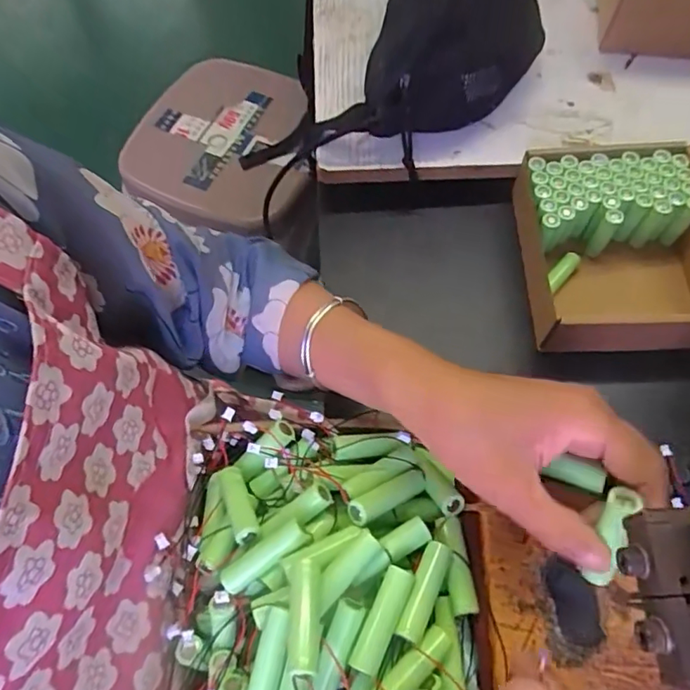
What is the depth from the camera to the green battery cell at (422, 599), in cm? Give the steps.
Edges: (441, 542), (406, 641)
Actual size parallel to the image plane ≈ 5.3 cm
Size in the image = √((441 - 406)² + (641 - 542)²) = 105 px
Focal length ≈ 550 px
Depth = focal length · actual size / size in the image = 550 · 5.3 / 105 = 27.8 cm
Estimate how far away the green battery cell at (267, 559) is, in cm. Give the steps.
Edges: (222, 586), (301, 527)
Actual size parallel to the image plane ≈ 5.1 cm
Size in the image = √((301 - 222)² + (586 - 527)²) = 99 px
Depth = focal length · actual size / size in the image = 550 · 5.1 / 99 = 28.3 cm
